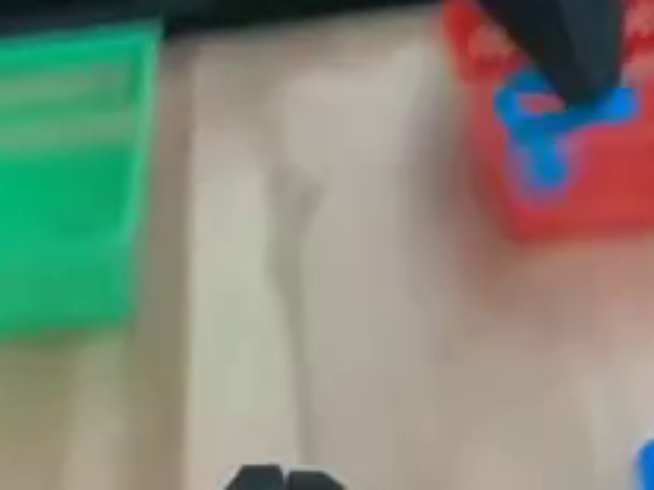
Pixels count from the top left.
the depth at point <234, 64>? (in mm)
roughly 560 millimetres
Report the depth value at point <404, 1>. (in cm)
roughly 58.2 centimetres
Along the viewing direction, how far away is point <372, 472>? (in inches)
roughly 14.1 inches
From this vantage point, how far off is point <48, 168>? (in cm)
roughly 49.9 centimetres
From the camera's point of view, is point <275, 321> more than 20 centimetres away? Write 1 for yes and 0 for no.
1
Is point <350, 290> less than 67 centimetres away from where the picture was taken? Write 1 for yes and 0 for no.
1
